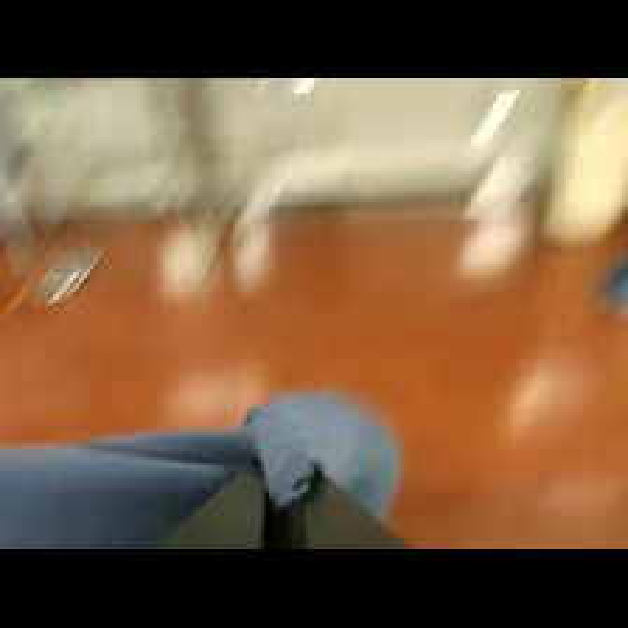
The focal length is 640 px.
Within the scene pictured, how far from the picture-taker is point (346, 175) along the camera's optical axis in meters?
1.005

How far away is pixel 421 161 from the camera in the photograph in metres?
0.988

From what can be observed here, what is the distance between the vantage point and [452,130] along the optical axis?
957 millimetres

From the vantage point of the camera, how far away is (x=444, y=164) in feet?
3.250

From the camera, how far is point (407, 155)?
0.983 meters

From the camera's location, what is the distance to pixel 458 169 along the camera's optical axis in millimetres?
995

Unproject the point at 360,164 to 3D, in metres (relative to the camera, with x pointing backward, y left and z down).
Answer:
(-0.993, -0.135, -0.286)

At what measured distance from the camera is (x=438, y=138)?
3.168ft

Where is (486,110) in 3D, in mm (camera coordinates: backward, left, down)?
(-938, -311, -347)

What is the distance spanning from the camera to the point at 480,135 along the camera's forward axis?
3.151ft

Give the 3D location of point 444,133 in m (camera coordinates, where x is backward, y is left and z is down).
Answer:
(-0.959, -0.256, -0.322)

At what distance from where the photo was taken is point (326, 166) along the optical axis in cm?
99.7
